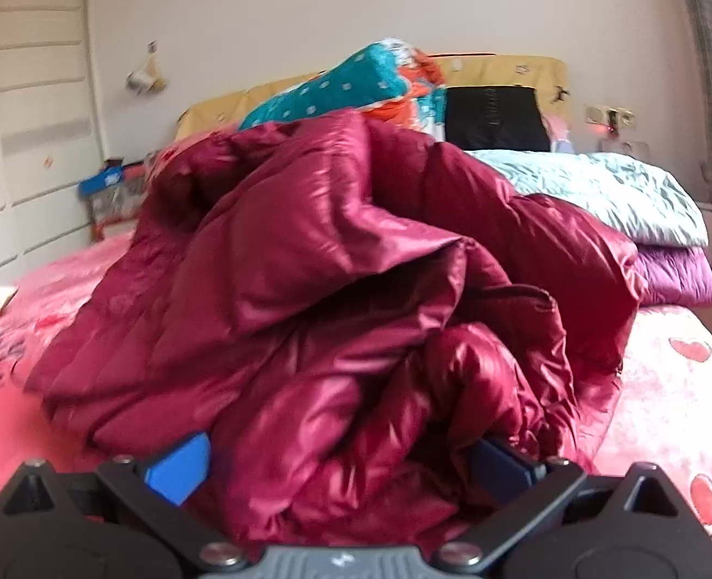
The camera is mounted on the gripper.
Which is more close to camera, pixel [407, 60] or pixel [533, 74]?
pixel [407, 60]
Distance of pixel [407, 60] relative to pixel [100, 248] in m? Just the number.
1.198
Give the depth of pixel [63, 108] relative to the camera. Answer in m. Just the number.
1.882
